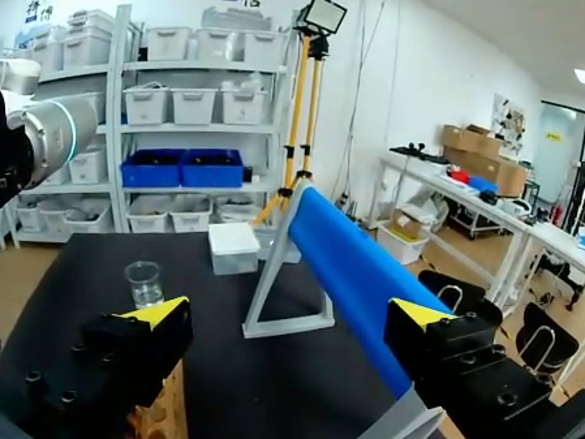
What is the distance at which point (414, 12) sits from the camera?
7.069 ft

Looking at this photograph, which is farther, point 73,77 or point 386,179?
point 386,179

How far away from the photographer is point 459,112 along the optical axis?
284.0 cm

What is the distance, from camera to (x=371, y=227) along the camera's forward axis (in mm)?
2753

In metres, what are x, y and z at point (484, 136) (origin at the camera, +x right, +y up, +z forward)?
(2.360, 0.990, 2.665)

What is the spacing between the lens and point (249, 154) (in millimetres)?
2330

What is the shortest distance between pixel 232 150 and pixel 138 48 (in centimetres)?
118.2

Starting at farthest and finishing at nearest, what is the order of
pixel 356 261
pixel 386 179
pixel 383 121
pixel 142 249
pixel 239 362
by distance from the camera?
pixel 386 179
pixel 383 121
pixel 142 249
pixel 239 362
pixel 356 261

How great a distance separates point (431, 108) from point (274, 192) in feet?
7.188

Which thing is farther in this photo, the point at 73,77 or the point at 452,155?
the point at 452,155

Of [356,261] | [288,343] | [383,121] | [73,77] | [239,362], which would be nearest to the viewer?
[356,261]

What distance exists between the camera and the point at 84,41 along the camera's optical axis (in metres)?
1.119

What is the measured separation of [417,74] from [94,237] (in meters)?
3.132

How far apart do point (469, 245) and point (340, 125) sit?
6.262ft

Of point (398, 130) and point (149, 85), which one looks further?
point (398, 130)

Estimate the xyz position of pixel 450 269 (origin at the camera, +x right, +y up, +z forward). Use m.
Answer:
(1.379, -0.449, 2.103)

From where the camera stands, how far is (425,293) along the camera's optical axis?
163 mm

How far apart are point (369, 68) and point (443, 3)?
52.59 inches

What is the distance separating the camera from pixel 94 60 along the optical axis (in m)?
1.282

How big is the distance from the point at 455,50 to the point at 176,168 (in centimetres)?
336.8

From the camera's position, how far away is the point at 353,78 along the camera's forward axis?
2307 mm

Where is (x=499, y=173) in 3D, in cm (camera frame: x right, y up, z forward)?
(218.7, 44.8, 226.7)

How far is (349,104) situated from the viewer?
2.409 metres
